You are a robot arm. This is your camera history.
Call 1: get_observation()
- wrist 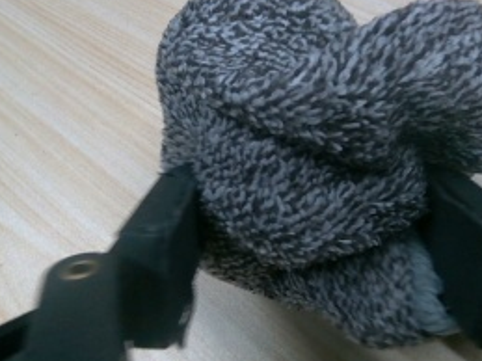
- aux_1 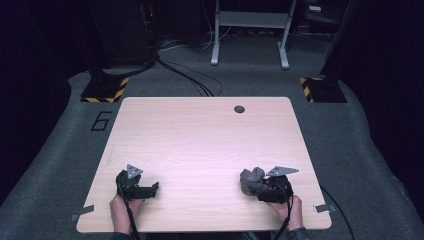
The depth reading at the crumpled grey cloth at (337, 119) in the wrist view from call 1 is 2.6 inches.
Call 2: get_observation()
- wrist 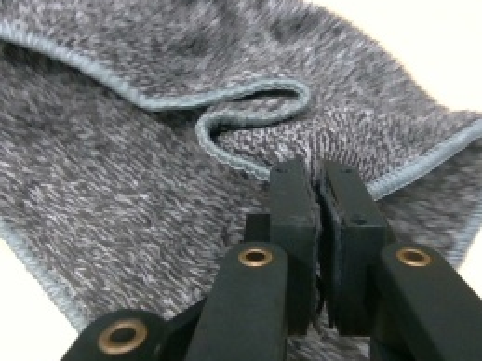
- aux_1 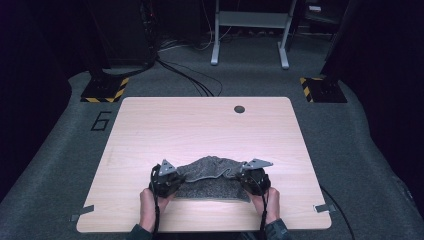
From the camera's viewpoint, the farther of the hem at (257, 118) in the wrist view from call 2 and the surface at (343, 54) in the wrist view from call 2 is the surface at (343, 54) in the wrist view from call 2.
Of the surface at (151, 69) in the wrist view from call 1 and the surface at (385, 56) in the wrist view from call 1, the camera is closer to the surface at (385, 56) in the wrist view from call 1.
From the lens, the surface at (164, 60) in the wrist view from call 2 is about 6.7 inches away.
